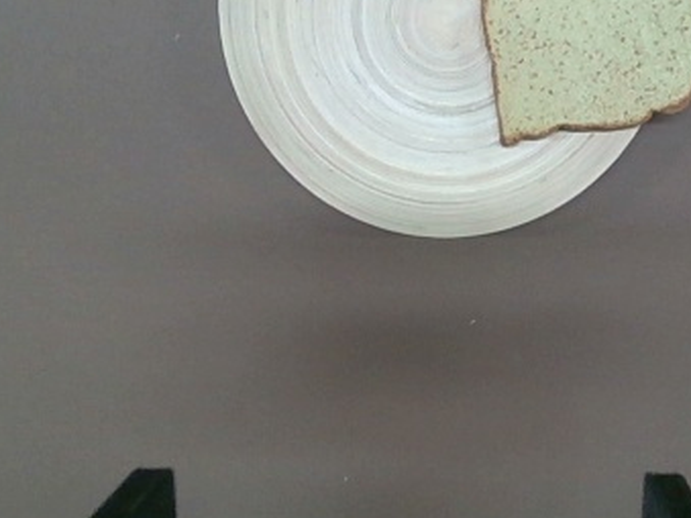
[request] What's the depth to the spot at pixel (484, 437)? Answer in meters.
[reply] About 0.617 m
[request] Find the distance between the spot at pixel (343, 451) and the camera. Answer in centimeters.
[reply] About 63.7 cm
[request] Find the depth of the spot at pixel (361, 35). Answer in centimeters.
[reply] About 53.7 cm
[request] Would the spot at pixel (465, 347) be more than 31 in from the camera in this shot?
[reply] No
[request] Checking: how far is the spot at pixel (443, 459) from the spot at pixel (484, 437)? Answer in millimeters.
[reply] About 37 mm
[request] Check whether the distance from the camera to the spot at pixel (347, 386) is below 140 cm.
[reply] Yes
